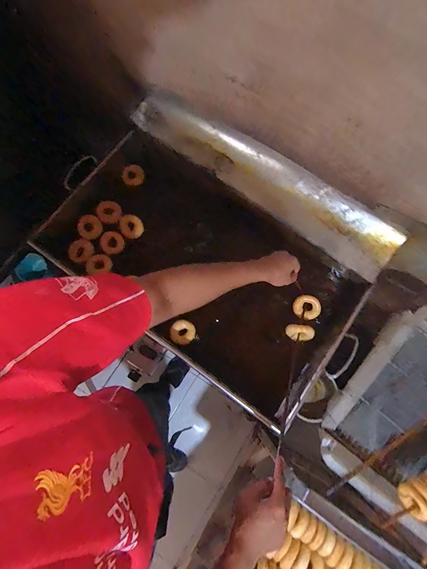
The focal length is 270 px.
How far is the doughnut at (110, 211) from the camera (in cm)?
80.4
